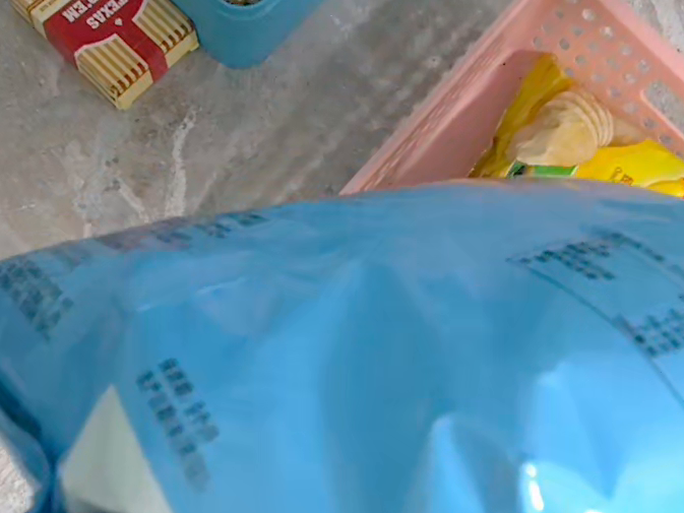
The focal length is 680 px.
I want to know how far pixel (213, 126) is from the camera. Report lengths in m. -> Looks like 0.44 meters.
I want to know how far pixel (41, 192) is from the camera. Report lengths in m. -> Looks like 0.41 meters.
I want to know how far pixel (365, 112) is from the camera. Report lengths in m. -> Looks like 0.46 meters.
I want to know how far pixel (97, 123) is from the camera. Report lengths in m. -> Looks like 0.43 meters.
I want to know how far pixel (26, 235) is from the camera. Report lengths in m. -> Looks like 0.41 meters.
I want to know how far pixel (406, 114) is from the camera. Report lengths in m. -> Looks like 0.46 meters.
